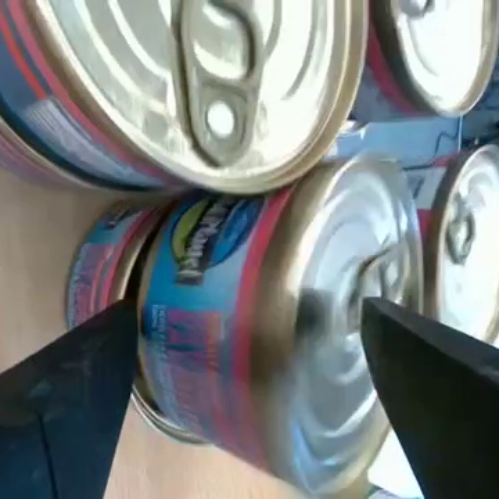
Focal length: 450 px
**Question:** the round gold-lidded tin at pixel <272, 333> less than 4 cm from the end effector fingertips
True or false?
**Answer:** true

